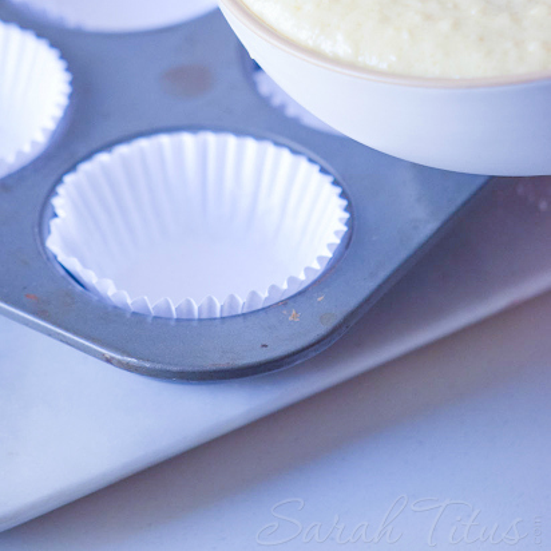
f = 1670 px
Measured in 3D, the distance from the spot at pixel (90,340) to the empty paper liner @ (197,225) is 6.0 cm.
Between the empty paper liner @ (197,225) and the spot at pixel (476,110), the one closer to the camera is the spot at pixel (476,110).
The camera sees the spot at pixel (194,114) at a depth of 41.9 cm.
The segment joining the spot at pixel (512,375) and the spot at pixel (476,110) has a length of 8.6 cm.
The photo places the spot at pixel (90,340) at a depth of 36.6 cm.
